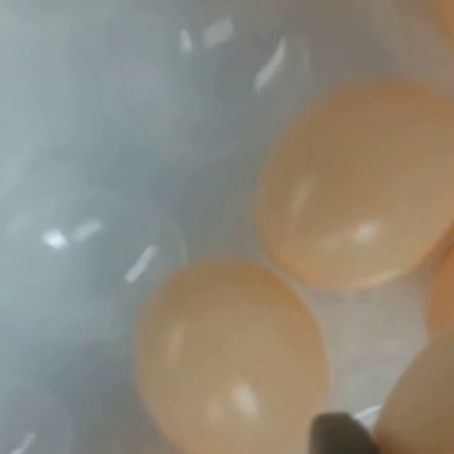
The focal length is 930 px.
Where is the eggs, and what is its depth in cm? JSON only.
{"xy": [229, 362], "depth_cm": 21.0}
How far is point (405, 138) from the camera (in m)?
0.205
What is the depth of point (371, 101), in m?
0.208
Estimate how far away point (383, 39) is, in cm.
23.4
